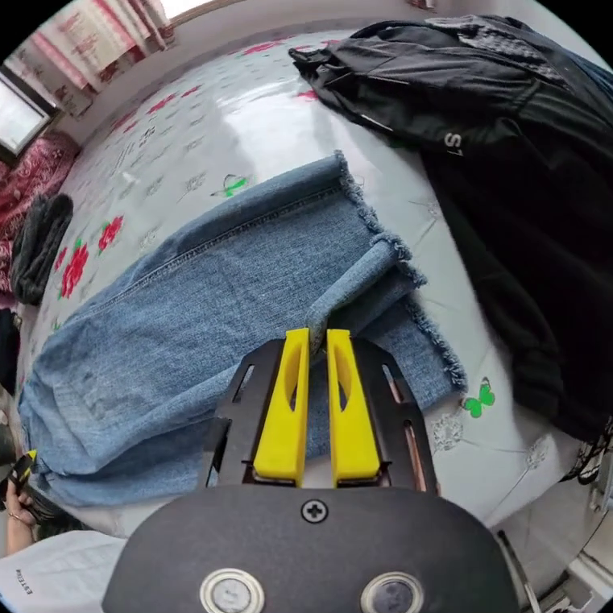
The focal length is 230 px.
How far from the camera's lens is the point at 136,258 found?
1.174 feet

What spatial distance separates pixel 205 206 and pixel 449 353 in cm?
41.3

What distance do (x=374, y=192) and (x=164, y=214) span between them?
376 millimetres

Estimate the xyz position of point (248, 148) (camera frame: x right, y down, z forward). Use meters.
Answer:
(-0.112, -0.313, 0.384)

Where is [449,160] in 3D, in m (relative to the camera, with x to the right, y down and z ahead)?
(0.183, -0.197, 0.231)

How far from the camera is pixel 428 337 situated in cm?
21.5

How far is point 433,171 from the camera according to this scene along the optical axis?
27.1cm

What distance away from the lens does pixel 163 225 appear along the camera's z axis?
1.196ft

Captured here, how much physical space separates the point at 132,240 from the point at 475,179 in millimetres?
582

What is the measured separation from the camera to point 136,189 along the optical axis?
44.9 cm

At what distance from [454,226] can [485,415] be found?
22.8 centimetres

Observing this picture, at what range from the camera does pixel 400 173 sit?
29.9 centimetres

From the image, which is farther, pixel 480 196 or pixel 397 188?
pixel 397 188

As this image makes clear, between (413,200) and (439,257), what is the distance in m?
0.092

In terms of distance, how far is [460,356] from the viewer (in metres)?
0.210

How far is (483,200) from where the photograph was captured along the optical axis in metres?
0.204

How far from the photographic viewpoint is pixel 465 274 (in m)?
0.236

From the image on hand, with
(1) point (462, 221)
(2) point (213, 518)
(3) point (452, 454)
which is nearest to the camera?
(2) point (213, 518)

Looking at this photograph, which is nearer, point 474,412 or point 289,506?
point 289,506

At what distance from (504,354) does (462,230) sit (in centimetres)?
15.5

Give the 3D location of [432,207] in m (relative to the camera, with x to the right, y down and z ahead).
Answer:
(0.171, -0.141, 0.272)

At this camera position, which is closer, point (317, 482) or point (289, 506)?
point (289, 506)

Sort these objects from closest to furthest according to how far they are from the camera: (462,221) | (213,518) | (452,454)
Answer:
(213,518) < (452,454) < (462,221)
